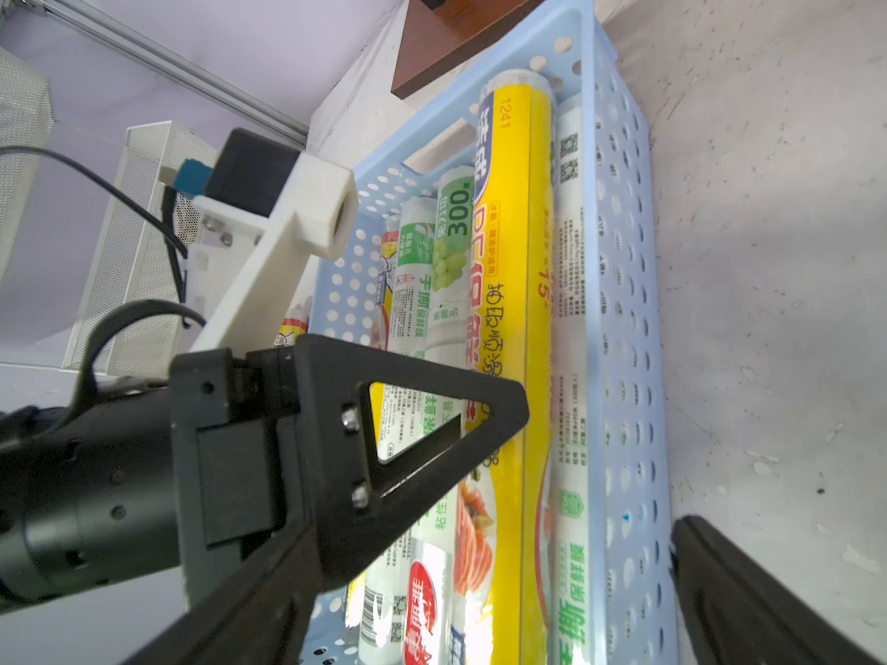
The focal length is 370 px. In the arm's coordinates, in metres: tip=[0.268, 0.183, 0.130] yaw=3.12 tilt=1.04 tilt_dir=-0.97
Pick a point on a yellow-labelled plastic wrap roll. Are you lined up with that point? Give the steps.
Yellow-labelled plastic wrap roll: pixel (503, 498)
Where the gripper would land if it went straight down: (634, 510)
Error right in the image ≈ -0.032 m
Error up in the image ≈ 0.005 m
Image right, in the arm's axes = (cos(yaw), sin(yaw)) = (cos(3.12), sin(3.12)) = (-1.000, 0.022)
Image up, in the arm's axes = (-sin(yaw), cos(yaw)) = (-0.022, -1.000)
Move = error right × image right + error up × image up = -0.032 × (-1.000, 0.022) + 0.005 × (-0.022, -1.000) = (0.032, -0.006) m
Goal = tip + move = (0.268, 0.183) + (0.032, -0.006) = (0.300, 0.177) m
Distance to move = √(0.032² + (-0.006)²) = 0.033 m
Lined up (within 0.02 m)? 0.033 ≥ 0.02, so no
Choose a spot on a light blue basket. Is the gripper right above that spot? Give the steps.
Light blue basket: pixel (632, 614)
Where the gripper would land if it went straight down: (634, 510)
Error right in the image ≈ 0.002 m
Error up in the image ≈ -0.030 m
Image right, in the arm's axes = (cos(yaw), sin(yaw)) = (cos(3.12), sin(3.12)) = (-1.000, 0.022)
Image up, in the arm's axes = (-sin(yaw), cos(yaw)) = (-0.022, -1.000)
Move = error right × image right + error up × image up = 0.002 × (-1.000, 0.022) + (-0.030) × (-0.022, -1.000) = (-0.001, 0.030) m
Goal = tip + move = (0.268, 0.183) + (-0.001, 0.030) = (0.267, 0.213) m
Distance to move = √((-0.001)² + 0.030²) = 0.030 m
Lined up (within 0.02 m)? 0.030 ≥ 0.02, so no
